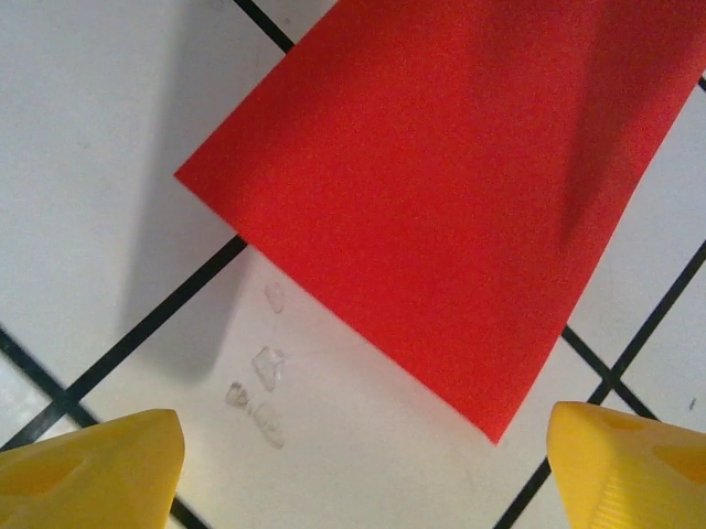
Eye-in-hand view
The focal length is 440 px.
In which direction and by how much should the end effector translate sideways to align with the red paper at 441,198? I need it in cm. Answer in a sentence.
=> The arm's lateral step to align the jaws with the red paper at 441,198 is 2.2 centimeters right.
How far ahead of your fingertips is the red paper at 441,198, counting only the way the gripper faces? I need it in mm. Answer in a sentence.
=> The along-axis distance from the fingertips to the red paper at 441,198 works out to 46 millimeters.
